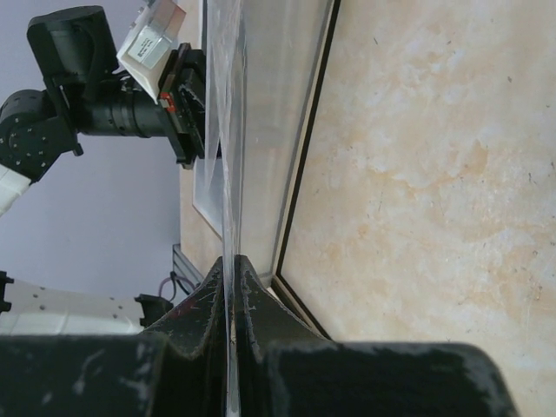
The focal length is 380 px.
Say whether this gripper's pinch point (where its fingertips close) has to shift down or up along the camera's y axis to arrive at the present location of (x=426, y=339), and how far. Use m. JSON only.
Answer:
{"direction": "down", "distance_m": 0.072}

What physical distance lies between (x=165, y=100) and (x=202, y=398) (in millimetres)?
298

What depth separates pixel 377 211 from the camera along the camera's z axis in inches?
12.25

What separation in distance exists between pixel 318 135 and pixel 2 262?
29.24 inches

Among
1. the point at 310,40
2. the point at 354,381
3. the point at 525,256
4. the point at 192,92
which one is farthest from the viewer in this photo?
the point at 310,40

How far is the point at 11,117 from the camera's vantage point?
1.043 feet

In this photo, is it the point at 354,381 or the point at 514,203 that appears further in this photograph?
the point at 514,203

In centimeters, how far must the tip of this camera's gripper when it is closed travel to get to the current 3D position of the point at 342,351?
11.7

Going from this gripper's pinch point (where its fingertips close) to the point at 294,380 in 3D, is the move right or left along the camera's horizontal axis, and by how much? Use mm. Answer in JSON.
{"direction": "right", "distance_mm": 19}

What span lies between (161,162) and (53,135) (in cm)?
52.3

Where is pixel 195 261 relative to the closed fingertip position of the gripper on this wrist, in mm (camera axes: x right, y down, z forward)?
(-157, 88, 624)

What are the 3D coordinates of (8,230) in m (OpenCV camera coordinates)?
(-0.562, 0.046, 0.728)

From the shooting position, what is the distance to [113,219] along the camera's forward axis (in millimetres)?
833

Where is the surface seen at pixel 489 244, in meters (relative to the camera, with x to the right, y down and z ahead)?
(0.125, 0.021, 0.234)

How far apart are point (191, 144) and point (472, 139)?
9.64 inches

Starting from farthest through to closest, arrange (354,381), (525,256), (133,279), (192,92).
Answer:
1. (133,279)
2. (192,92)
3. (525,256)
4. (354,381)

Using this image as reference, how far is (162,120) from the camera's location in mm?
333

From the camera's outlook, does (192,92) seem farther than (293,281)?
No

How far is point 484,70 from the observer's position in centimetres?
22.8

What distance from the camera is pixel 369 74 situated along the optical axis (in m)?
0.307

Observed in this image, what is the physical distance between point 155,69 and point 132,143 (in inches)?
21.92

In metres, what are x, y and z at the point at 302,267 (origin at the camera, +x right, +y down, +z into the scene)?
(0.026, 0.064, 0.413)

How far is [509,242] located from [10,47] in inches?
33.27

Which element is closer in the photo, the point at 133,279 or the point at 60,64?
the point at 60,64

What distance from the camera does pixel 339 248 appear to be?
1.172 feet

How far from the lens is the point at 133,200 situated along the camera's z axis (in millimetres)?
844

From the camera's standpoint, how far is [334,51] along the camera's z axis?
34.2 centimetres
